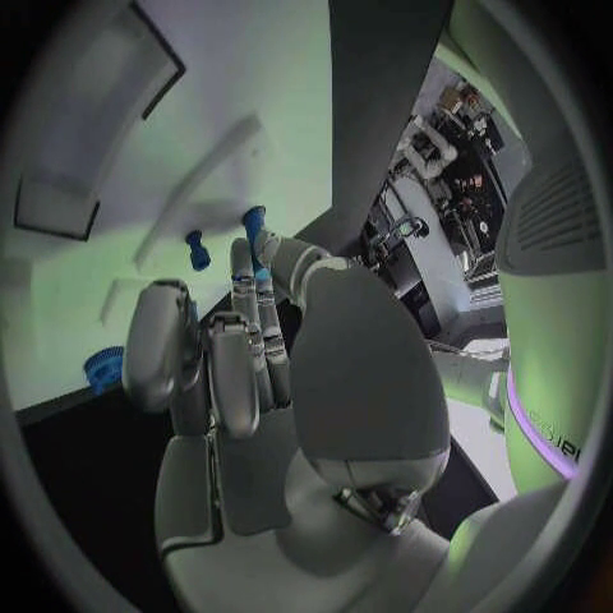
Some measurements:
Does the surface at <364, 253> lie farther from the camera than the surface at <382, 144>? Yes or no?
Yes
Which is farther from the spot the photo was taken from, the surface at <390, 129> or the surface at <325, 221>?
surface at <325, 221>
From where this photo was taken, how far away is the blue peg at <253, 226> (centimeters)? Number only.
12.2
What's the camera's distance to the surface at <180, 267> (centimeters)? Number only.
12.2
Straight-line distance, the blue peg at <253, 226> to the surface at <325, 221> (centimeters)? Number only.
16.7
